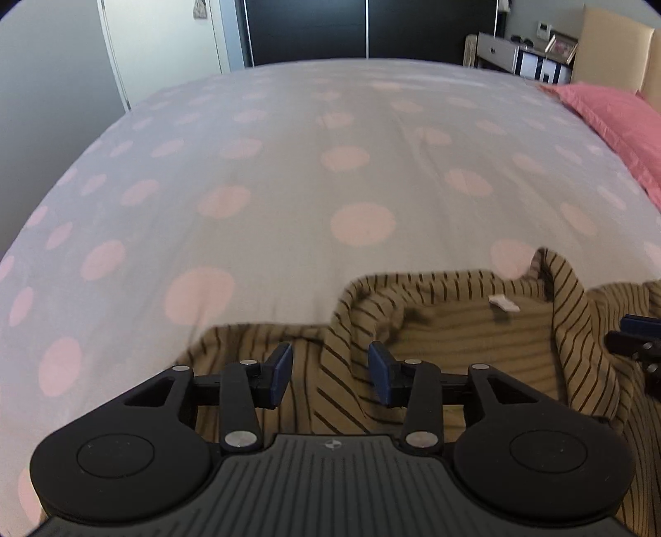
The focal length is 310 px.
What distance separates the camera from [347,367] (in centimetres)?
19.6

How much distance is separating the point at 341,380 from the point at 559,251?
292 mm

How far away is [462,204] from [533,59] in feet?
4.49

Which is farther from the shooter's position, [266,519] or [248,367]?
[248,367]

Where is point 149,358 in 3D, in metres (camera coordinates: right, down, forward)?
(-0.151, 0.066, 0.217)

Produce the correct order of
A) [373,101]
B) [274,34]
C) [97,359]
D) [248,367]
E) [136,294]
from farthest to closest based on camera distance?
[274,34] > [373,101] > [136,294] > [97,359] > [248,367]

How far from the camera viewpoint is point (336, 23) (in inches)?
55.85

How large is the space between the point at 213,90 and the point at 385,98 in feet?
1.68

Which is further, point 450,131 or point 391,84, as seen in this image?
point 391,84

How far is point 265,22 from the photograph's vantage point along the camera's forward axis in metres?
1.39

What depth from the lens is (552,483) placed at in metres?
0.04

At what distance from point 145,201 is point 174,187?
0.05 m

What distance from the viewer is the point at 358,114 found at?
52.3 cm

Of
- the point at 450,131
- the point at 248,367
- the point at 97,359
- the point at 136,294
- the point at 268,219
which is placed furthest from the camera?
the point at 450,131

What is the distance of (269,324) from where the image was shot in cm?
22.9

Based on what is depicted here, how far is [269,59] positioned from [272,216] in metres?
1.86

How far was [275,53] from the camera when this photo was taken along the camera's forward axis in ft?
5.12

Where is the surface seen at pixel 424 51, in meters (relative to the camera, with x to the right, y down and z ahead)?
(0.594, -1.458, 1.534)

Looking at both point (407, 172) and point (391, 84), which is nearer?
point (407, 172)

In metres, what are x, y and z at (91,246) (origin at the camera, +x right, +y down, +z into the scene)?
(-0.318, -0.042, 0.317)

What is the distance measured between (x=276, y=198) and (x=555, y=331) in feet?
1.05

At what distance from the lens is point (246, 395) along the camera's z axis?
80 millimetres

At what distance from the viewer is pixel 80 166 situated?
1.694 ft
